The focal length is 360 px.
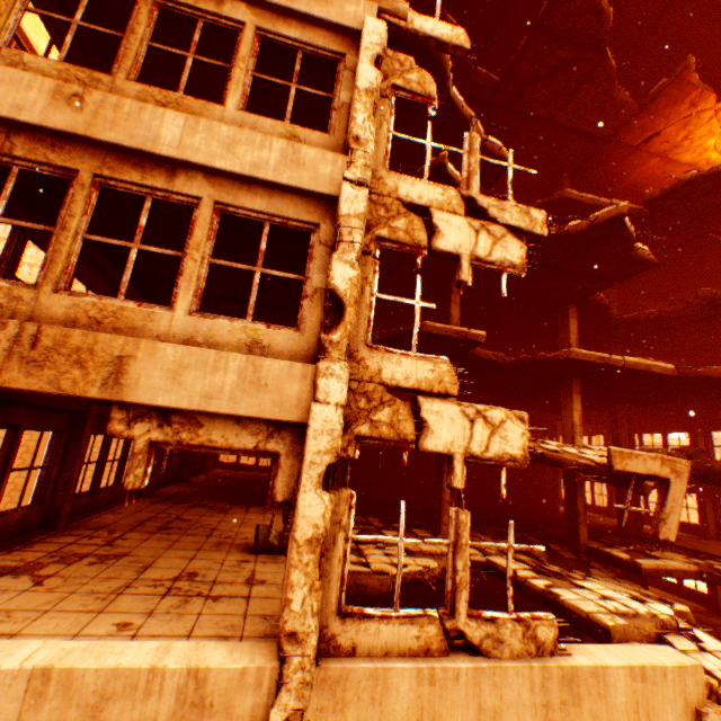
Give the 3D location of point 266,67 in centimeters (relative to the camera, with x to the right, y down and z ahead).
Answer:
(-170, -529, 650)

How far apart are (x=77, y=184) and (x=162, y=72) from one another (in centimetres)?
425

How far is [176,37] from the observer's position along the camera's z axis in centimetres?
618

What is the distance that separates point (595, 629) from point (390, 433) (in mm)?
5278

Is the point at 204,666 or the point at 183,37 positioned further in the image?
the point at 183,37

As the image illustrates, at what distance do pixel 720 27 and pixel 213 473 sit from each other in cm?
3007

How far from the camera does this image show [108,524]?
320 inches

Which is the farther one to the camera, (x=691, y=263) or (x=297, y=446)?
(x=691, y=263)

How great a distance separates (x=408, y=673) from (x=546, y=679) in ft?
5.37

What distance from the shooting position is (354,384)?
4434mm

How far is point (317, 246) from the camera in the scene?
474 cm

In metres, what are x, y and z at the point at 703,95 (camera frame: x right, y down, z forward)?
(11.31, -8.75, 11.89)

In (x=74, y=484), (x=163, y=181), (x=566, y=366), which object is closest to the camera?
(x=163, y=181)

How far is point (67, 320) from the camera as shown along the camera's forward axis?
3885mm

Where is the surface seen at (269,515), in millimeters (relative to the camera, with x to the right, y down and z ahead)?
(-2795, 4774, 11109)

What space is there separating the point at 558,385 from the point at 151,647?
51.6 feet

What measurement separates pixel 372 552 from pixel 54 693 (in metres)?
6.25

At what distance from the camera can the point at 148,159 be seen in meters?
4.48

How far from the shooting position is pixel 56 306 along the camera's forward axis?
3893 millimetres

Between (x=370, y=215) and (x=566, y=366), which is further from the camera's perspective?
(x=566, y=366)

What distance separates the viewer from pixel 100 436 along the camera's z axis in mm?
42594

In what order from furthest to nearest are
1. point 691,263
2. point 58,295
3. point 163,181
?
point 691,263 > point 163,181 > point 58,295

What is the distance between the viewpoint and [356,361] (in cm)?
448
